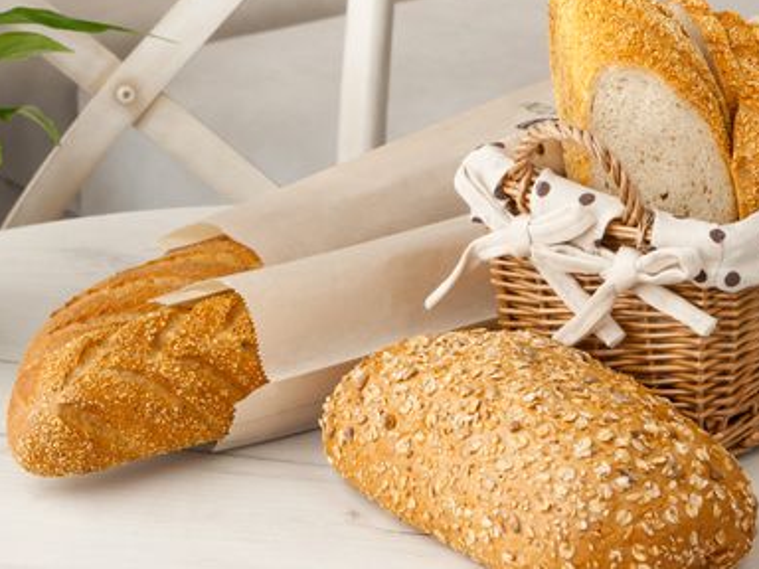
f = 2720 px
[request] teleop here, will the sesame seed baguette at pixel column 133, row 386 fit between the pads at 0.039 m open?
[reply] Nope
[request] Distance of the wicker basket from the lens? A rough figure will do.
[reply] 1.6 m
